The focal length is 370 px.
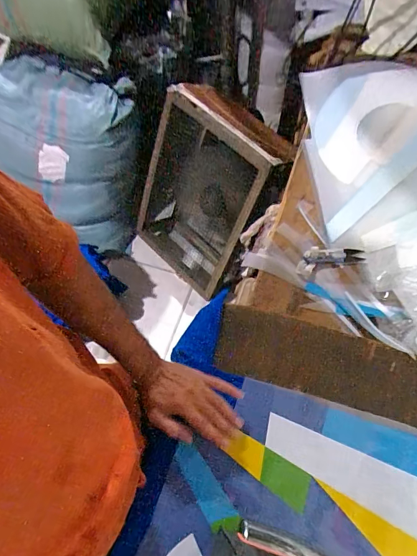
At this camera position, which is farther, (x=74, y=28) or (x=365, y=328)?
(x=74, y=28)

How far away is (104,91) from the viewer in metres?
1.312

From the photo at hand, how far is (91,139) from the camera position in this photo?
130.0 cm

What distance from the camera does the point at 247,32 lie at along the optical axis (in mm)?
1852

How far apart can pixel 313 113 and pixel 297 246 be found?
1.144ft

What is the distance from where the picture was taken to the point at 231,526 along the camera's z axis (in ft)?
1.557

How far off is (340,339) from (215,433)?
0.936ft

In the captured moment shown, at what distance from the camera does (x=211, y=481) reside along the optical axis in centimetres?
50.8

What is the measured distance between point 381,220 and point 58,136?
1.058m

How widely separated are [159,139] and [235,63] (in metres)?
0.794

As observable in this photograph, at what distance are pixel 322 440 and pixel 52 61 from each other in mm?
1425

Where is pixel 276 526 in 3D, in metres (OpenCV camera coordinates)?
(0.100, 0.363, 0.478)

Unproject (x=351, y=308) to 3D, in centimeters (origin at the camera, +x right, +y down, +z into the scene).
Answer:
(27.2, 6.6, 69.2)

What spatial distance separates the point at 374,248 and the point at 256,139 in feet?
2.212

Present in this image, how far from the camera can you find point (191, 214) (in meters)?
1.687

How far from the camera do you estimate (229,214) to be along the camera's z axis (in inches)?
60.02

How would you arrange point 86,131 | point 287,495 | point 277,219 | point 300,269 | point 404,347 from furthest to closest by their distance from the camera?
point 86,131 → point 277,219 → point 300,269 → point 404,347 → point 287,495

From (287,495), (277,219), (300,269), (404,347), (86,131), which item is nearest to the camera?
(287,495)

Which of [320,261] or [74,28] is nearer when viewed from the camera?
[320,261]

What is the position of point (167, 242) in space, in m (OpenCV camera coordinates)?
(-0.178, -0.133, 1.687)

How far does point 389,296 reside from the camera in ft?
2.321

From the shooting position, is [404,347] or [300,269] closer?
[404,347]

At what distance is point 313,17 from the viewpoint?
1196 mm
